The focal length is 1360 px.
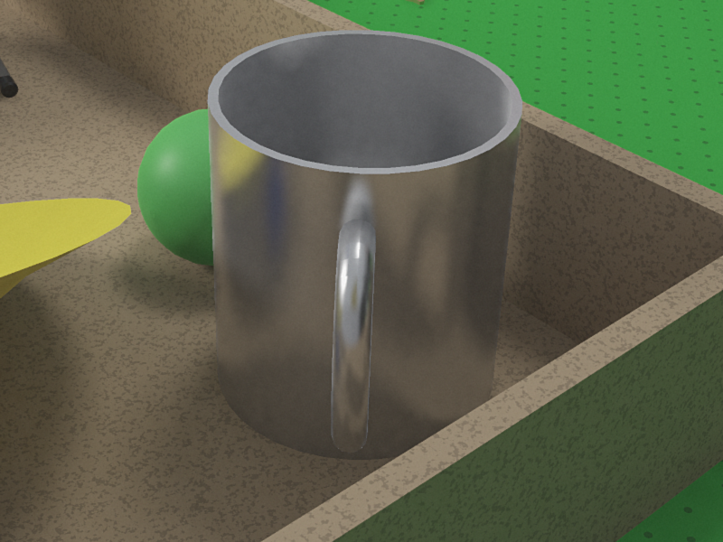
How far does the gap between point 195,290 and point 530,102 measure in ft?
0.690

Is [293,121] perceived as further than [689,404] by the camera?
Yes

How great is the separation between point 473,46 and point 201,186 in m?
0.249

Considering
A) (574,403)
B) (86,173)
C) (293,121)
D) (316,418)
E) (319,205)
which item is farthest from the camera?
(86,173)

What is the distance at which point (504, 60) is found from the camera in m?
0.660

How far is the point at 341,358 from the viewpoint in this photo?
13.76 inches

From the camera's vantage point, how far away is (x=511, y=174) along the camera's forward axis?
0.391m

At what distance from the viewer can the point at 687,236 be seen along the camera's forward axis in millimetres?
414

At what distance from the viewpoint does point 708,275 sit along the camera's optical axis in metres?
0.374

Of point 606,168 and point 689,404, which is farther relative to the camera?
point 606,168

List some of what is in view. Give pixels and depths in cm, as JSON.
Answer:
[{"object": "mug", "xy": [358, 218], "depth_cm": 36.6}]

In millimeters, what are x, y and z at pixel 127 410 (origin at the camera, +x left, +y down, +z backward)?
(74, 44, -431)

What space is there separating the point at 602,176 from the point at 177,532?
6.73 inches

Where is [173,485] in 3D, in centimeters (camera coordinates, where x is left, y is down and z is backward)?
(5.6, 6.3, -40.3)

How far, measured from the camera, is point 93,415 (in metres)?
0.428

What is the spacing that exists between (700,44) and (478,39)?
11.1 cm

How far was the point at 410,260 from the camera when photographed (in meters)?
0.376

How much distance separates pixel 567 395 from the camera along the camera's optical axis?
332mm
